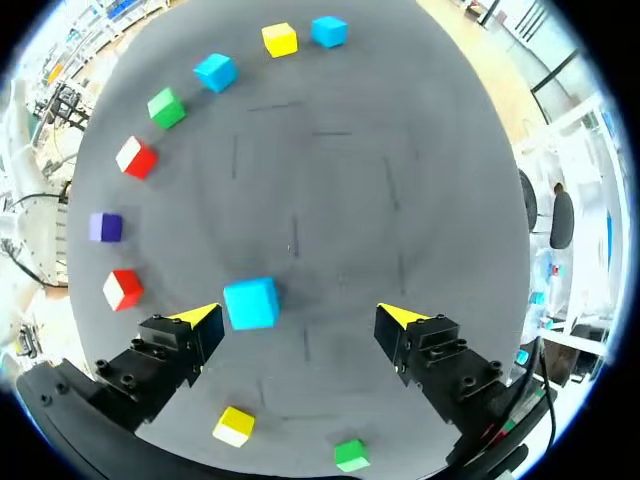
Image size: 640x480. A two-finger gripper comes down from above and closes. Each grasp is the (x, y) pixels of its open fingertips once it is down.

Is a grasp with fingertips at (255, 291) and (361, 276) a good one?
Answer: No

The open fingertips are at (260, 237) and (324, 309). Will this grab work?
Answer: No

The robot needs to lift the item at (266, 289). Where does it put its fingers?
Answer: [[229, 261], [285, 335]]

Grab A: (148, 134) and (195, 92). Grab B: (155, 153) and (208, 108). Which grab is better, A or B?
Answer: A

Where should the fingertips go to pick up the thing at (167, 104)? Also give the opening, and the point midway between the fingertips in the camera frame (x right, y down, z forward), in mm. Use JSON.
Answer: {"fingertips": [[152, 127], [190, 96]], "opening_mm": 53, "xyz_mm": [-147, -132, 166]}

